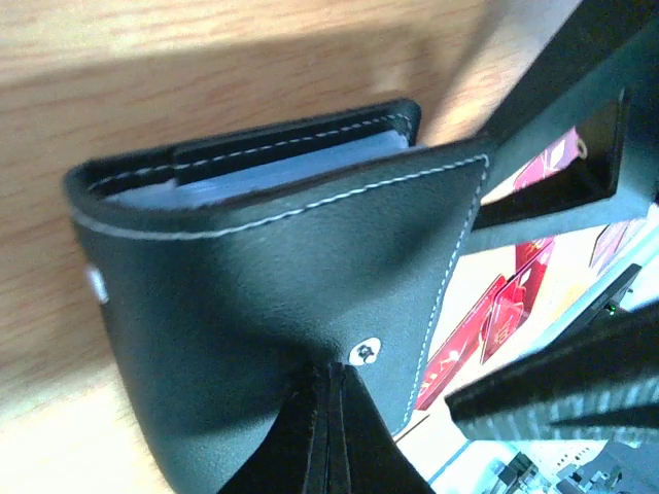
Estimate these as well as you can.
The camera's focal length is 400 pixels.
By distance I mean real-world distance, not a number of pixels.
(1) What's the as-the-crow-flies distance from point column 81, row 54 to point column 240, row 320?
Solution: 45 mm
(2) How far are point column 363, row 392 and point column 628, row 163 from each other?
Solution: 88 mm
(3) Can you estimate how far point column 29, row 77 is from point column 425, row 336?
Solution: 99 mm
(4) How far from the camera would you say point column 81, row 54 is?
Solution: 51 mm
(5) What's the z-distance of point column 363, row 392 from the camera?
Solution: 77 mm
